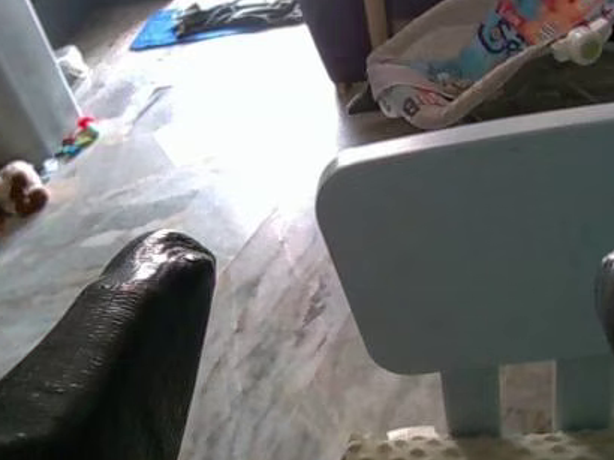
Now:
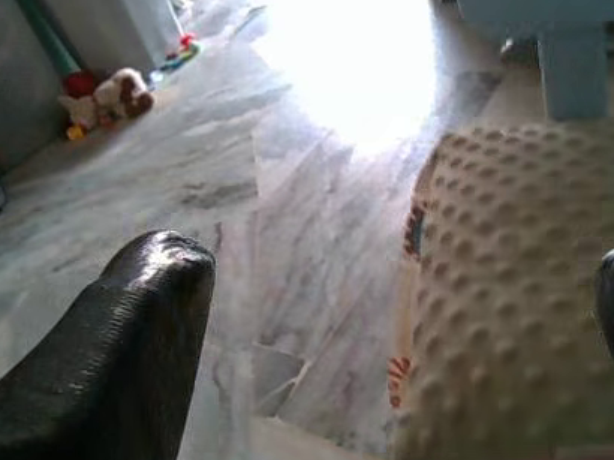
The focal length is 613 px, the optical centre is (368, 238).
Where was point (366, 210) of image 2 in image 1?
[273, 357]
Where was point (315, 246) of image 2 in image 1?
[222, 399]
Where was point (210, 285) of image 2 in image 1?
on the gripper
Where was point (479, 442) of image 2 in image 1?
out of view
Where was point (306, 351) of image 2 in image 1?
out of view
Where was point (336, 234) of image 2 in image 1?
[243, 385]
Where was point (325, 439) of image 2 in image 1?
out of view
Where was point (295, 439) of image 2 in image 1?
out of view
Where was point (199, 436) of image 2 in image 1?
out of view
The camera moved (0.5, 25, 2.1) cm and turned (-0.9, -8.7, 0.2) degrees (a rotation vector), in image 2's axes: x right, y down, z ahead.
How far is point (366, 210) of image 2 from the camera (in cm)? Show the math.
In image 1: (273, 357)
Lens distortion: small
With the camera's turn undone = (273, 357) rotated by (0.9, 8.7, -0.2) degrees = (367, 346)
Disparity in y = 346 − 210 = 136 px
Pixels from centre = 346 − 238 = 108 px
Depth = (focal length × move down − pixels from centre × move ahead) / disparity = (613 × 25 − 108 × 2.1) / 136 = (15325 − 226.8) / 136 = 15098.2 / 136 = 111.0 cm
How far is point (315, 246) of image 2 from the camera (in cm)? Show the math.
In image 1: (222, 399)
Lens distortion: small
With the camera's turn undone = (222, 399) rotated by (0.9, 8.7, -0.2) degrees = (319, 385)
Disparity in y = 385 − 246 = 139 px
Pixels from centre = 385 − 238 = 147 px
Depth = (focal length × move down − pixels from centre × move ahead) / disparity = (613 × 25 − 147 × 2.1) / 139 = (15325 − 308.7) / 139 = 15016.3 / 139 = 108.0 cm
